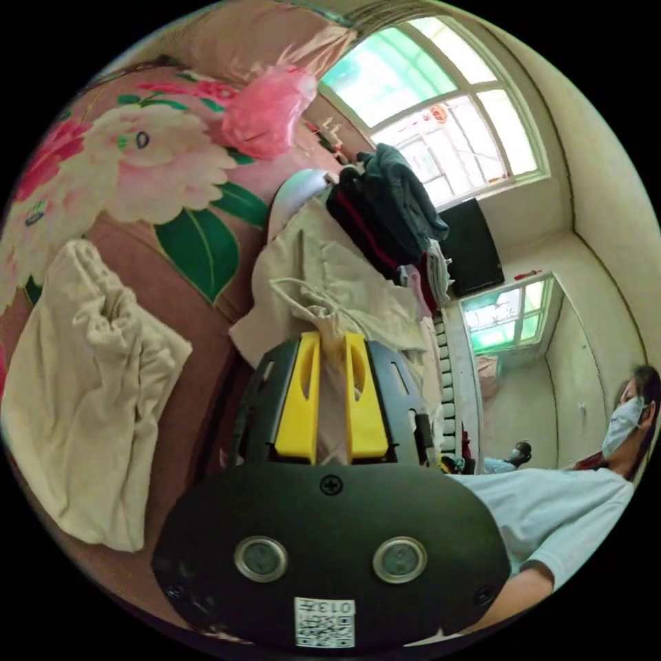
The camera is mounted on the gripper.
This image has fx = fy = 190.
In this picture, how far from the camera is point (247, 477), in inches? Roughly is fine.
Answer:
2
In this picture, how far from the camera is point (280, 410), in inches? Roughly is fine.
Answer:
3
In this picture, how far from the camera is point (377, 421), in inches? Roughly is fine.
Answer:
3
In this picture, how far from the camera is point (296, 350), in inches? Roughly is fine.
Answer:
4
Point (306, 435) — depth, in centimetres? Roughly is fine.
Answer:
7
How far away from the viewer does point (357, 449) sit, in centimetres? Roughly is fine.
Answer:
6
